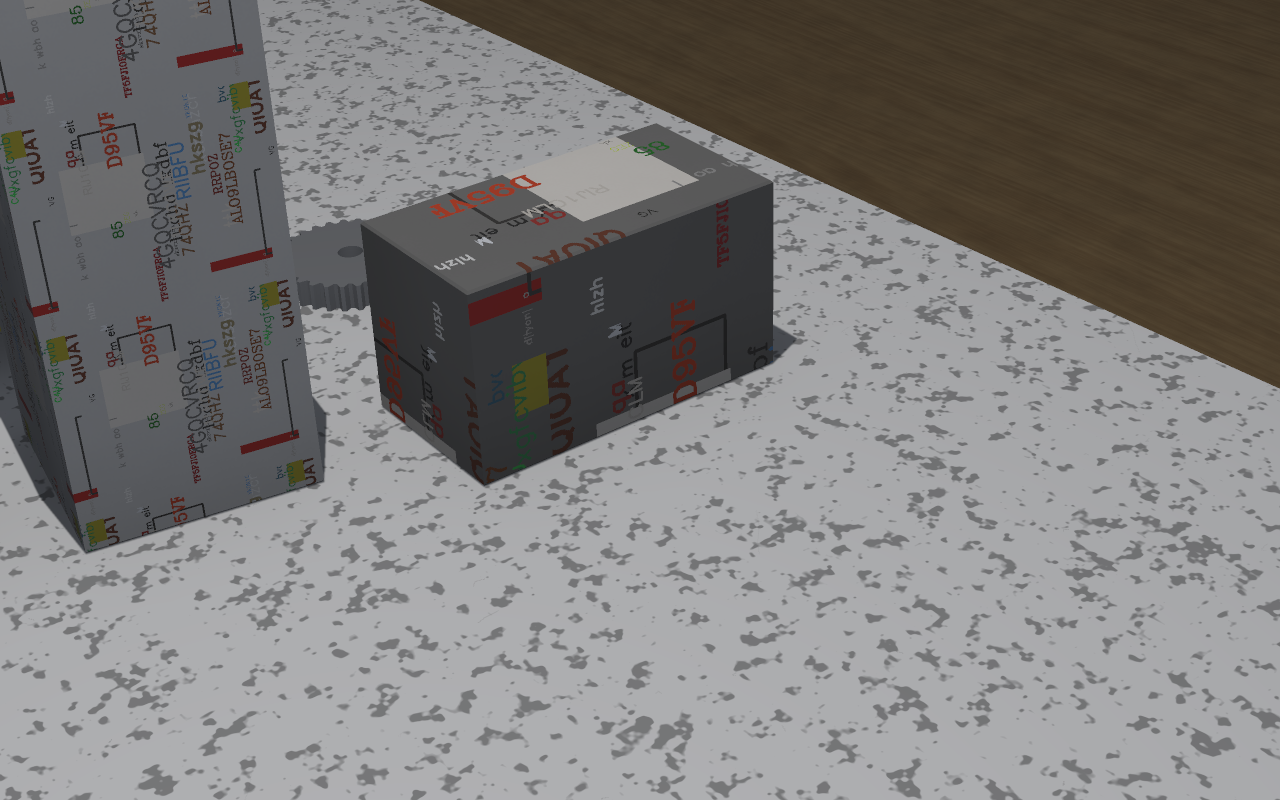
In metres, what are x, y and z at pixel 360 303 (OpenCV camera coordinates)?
(-0.100, -0.034, 0.709)

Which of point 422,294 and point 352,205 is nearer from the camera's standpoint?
point 422,294

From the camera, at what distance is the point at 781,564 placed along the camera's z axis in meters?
0.571

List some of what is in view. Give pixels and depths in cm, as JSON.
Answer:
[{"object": "box", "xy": [570, 297], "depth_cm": 60.0}]

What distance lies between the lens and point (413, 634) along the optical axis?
0.549 m

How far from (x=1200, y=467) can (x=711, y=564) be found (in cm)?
15.7

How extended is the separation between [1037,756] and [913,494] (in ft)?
0.391

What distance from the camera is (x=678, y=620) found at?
21.66 inches

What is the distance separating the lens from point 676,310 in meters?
0.630

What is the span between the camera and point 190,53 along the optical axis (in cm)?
53.2

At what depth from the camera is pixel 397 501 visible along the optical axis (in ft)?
1.985

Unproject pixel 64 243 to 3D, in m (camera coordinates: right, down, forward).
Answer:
(-0.157, -0.043, 0.539)

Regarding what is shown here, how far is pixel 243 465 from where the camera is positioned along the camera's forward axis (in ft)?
1.964

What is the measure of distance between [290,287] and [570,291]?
0.084 m

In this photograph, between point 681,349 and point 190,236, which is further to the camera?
point 681,349

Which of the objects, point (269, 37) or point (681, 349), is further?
point (269, 37)

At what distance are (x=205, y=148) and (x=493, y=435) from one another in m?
0.124

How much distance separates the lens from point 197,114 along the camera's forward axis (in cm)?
54.1
